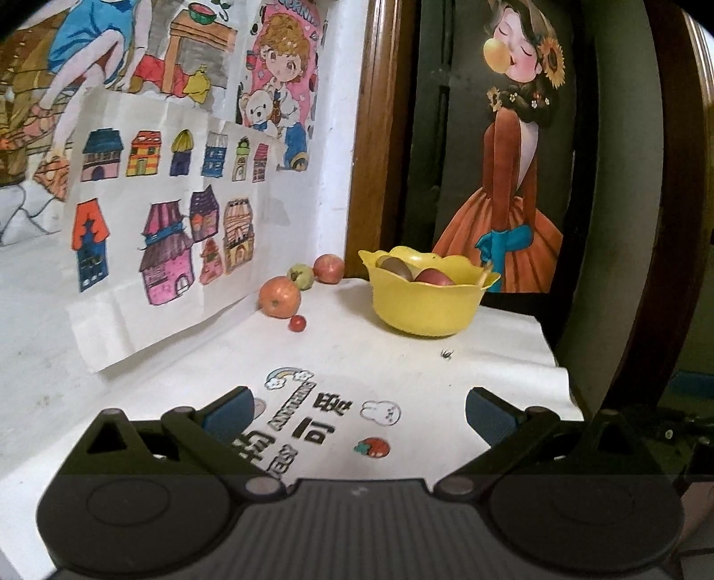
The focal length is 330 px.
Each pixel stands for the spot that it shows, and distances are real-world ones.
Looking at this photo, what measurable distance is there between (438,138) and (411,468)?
889mm

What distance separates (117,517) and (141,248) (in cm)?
32.1

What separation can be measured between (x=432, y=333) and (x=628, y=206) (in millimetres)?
1260

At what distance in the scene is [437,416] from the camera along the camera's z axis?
32.7cm

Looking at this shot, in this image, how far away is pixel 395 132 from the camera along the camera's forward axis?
2.272 ft

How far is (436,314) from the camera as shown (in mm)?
450

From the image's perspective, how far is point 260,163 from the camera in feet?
1.52

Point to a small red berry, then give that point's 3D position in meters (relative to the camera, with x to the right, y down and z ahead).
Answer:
(297, 322), at (-0.089, 0.017, 0.474)

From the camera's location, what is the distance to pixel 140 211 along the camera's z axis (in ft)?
0.89

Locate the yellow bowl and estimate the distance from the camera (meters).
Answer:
(424, 306), 0.443 meters

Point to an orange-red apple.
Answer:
[279, 297]

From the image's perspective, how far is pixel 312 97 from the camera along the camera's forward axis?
555mm

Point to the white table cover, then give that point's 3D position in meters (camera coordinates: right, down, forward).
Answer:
[339,357], at (-0.025, 0.060, 0.424)

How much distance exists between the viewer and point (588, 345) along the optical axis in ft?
4.16

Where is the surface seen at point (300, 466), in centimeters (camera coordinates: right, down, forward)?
(-4.8, 12.7, 24.6)

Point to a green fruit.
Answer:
(301, 275)

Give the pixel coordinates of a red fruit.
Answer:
(435,277)

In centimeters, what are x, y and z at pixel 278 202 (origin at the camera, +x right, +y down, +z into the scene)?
(-14.2, -19.0, 54.9)

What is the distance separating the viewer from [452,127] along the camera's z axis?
0.85 m

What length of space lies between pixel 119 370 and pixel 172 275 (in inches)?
4.89

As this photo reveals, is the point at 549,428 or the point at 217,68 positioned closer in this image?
the point at 549,428

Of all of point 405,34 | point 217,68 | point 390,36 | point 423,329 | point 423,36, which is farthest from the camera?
point 423,36

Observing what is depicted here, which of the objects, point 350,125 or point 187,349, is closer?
point 187,349
